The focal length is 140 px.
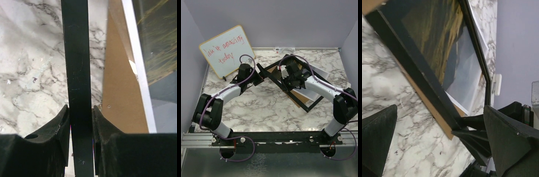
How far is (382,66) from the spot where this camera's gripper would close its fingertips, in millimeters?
146

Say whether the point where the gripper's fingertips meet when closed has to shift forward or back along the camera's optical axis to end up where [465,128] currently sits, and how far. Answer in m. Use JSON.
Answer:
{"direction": "forward", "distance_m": 0.123}

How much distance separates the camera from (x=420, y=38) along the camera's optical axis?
0.295 meters

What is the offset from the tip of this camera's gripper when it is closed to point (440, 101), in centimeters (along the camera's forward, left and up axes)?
(6.8, 0.5, 0.2)

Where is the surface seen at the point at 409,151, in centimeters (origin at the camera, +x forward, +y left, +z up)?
(29.6, 8.7, -13.1)

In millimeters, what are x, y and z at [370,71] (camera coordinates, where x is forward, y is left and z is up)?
(220, 124, 26)

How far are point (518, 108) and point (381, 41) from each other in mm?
237

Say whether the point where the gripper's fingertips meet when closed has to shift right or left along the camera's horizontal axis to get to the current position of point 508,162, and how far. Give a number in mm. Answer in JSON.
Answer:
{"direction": "right", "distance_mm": 47}

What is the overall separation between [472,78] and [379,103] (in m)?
0.340

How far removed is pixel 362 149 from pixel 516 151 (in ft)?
0.299

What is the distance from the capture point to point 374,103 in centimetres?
22.8

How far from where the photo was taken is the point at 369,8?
207 mm

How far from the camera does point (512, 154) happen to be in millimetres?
86

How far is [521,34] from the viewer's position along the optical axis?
0.686 m

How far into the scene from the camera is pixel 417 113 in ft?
1.011

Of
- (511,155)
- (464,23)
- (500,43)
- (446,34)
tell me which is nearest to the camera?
(511,155)

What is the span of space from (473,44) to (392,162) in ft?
1.356

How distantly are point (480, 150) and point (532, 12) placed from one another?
67.7 centimetres

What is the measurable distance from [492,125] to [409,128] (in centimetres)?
21.6

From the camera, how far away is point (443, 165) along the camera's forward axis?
16.11 inches

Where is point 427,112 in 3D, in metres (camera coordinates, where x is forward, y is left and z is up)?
(0.334, 0.055, -0.055)

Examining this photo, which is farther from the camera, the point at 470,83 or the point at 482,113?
the point at 482,113

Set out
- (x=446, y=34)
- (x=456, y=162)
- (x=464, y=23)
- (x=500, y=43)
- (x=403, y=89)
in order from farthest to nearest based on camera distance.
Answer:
(x=500, y=43) > (x=456, y=162) > (x=464, y=23) > (x=446, y=34) > (x=403, y=89)

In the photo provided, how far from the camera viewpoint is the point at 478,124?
10.27 inches

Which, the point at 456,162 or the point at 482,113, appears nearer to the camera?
the point at 456,162

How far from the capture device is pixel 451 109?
0.241m

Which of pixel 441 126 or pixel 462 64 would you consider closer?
pixel 441 126
